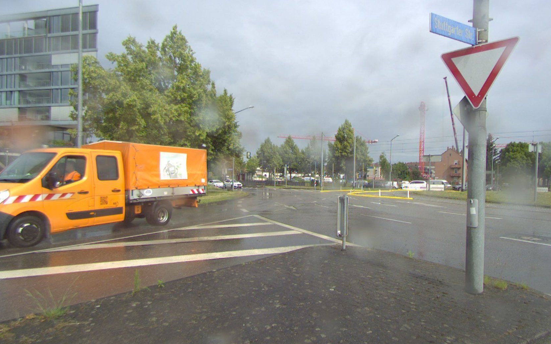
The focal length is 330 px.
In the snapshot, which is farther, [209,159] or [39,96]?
[39,96]

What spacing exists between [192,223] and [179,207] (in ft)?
4.52

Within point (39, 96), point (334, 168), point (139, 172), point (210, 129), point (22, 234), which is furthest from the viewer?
point (334, 168)

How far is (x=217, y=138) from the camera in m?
27.7

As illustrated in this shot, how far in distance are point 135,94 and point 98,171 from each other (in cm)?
854

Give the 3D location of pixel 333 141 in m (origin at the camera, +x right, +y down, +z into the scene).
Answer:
(12.87, -6.48, 72.40)

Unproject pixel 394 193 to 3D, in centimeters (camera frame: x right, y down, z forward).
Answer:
(923, 161, 2495)

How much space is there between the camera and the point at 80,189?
8.22 metres

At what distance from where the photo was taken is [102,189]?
8716mm

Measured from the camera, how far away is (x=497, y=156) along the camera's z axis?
371 centimetres

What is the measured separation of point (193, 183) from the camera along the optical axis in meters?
11.7

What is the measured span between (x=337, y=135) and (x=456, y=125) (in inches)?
2861

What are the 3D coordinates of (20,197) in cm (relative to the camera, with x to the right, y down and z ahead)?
(-572, 56, 751)

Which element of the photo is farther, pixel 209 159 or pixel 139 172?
pixel 209 159

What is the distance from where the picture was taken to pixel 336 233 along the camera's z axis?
20.4 feet

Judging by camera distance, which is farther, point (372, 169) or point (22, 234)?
point (372, 169)

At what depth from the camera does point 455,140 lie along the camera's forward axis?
400cm

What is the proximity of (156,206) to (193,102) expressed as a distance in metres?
16.0

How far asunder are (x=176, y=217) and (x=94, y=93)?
446 inches

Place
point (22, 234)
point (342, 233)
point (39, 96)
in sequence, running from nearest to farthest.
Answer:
point (342, 233), point (22, 234), point (39, 96)

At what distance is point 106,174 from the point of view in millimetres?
8853

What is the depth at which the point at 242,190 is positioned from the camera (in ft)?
108

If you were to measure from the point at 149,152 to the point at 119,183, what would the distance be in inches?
52.1
